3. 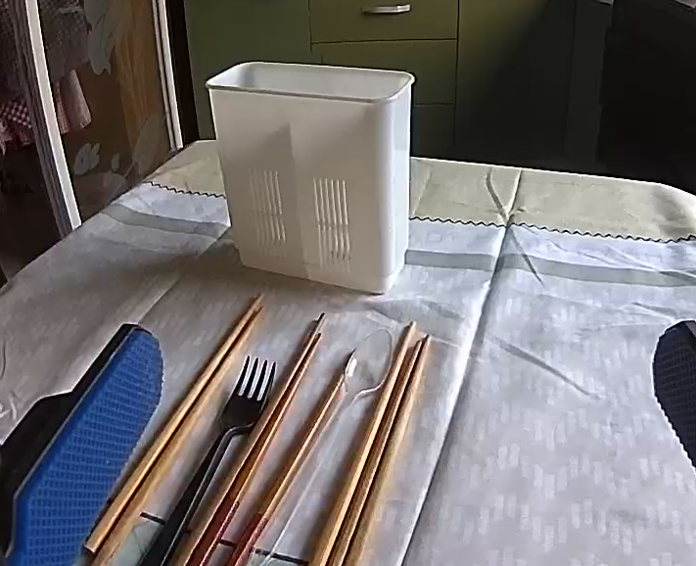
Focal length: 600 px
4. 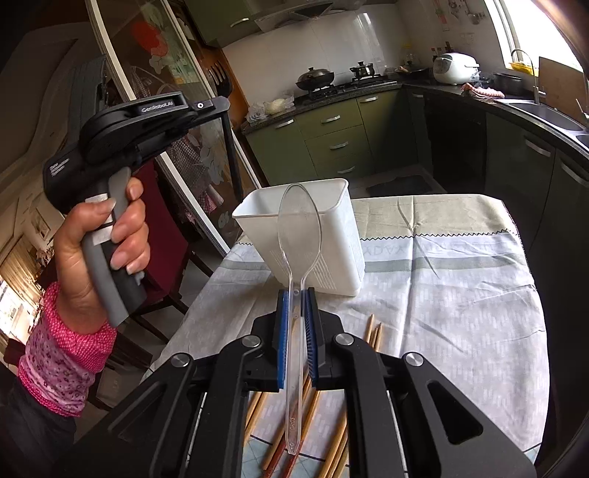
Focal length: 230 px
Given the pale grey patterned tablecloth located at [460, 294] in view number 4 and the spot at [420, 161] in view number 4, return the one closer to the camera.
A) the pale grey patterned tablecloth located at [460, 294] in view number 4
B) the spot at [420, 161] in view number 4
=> A
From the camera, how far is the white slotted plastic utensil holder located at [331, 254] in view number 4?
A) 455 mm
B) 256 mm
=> B
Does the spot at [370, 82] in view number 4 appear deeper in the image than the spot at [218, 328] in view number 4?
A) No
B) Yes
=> B
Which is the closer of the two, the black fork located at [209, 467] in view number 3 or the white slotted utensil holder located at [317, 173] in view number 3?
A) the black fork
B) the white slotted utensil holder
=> A
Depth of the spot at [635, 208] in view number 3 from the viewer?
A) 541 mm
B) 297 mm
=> A
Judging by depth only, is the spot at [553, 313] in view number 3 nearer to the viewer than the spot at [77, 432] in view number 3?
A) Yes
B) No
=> B
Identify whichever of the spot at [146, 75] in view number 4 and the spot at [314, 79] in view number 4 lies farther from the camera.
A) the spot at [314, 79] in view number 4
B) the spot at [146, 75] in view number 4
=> A
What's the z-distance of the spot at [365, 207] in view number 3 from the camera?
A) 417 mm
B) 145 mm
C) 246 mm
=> A
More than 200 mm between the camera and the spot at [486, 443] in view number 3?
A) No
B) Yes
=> B
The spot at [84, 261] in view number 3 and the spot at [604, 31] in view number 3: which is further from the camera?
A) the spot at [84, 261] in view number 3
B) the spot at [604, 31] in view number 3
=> B
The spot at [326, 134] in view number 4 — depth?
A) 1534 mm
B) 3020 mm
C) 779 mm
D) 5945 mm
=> A
